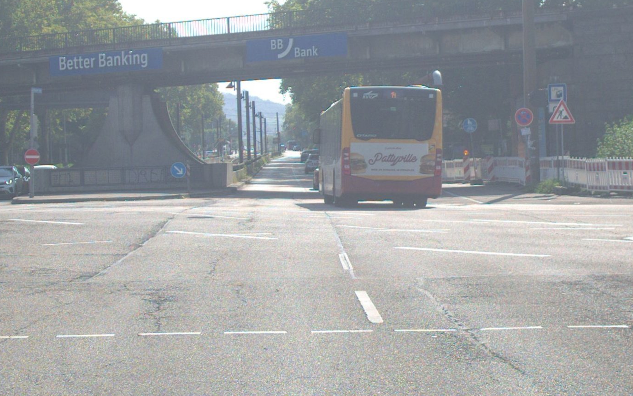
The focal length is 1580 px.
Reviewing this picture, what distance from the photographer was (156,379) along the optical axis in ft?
34.5

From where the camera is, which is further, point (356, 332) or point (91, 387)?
point (356, 332)

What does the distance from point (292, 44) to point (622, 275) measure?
47115mm

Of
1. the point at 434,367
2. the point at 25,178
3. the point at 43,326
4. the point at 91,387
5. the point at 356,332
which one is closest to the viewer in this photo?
the point at 91,387

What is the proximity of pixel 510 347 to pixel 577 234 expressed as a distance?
14.4m

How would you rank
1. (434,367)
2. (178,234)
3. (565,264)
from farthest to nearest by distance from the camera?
(178,234)
(565,264)
(434,367)

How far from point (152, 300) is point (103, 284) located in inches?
86.9

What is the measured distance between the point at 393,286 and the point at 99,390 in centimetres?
798

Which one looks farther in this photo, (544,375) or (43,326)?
(43,326)

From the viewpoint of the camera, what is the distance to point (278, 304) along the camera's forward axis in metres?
15.8

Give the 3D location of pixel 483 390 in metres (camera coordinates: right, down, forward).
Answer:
(1.05, 1.20, 9.94)

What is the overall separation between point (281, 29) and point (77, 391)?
57020 millimetres

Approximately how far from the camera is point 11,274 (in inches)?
782

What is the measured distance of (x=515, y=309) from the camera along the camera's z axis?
15.1m

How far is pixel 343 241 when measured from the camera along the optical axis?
25.2 metres

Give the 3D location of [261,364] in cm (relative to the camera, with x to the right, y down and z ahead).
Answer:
(-39, 119, 1138)

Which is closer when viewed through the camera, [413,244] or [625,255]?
[625,255]

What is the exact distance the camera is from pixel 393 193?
39.2 metres

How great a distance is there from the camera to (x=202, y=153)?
75.5 m

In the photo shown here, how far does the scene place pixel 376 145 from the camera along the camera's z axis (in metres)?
38.9

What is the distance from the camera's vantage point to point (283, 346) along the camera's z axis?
12439 millimetres

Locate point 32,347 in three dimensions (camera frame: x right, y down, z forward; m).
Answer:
(-2.25, 1.17, 12.52)

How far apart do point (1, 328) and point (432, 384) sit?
5140 mm
